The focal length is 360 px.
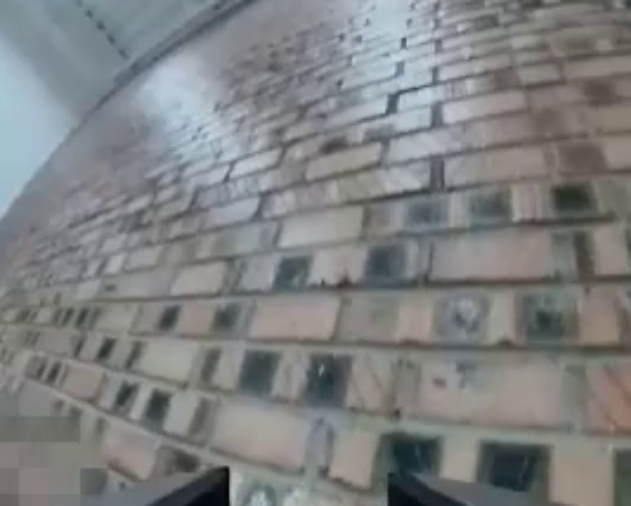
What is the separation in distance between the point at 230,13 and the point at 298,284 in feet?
10.86

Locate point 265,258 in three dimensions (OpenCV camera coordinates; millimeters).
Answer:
(-62, 7, 444)

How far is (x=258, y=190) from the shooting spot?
0.56 meters

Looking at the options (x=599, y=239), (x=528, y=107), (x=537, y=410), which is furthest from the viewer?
(x=528, y=107)

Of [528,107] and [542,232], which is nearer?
[542,232]

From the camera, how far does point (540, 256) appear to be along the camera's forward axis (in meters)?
0.28

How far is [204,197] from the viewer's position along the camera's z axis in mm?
641

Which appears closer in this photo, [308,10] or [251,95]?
[251,95]

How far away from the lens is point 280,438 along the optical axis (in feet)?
0.93

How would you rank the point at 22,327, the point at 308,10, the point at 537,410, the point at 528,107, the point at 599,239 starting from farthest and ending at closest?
the point at 308,10, the point at 22,327, the point at 528,107, the point at 599,239, the point at 537,410

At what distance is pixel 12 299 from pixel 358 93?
1260 mm

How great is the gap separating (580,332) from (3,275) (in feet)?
6.53

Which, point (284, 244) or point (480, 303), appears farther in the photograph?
point (284, 244)

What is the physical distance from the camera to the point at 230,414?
0.32 meters

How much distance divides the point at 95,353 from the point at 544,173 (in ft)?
2.18

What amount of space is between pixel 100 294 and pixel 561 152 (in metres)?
0.76

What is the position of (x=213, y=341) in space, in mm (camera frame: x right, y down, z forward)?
(-118, 102, 395)

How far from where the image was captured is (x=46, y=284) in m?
0.86

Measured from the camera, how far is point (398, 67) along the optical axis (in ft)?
2.02

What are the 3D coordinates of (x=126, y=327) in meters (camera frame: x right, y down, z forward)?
(-0.298, 0.112, 0.510)

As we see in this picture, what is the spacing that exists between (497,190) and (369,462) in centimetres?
28.4

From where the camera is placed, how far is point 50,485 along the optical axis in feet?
1.22

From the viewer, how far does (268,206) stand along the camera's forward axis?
0.52 meters
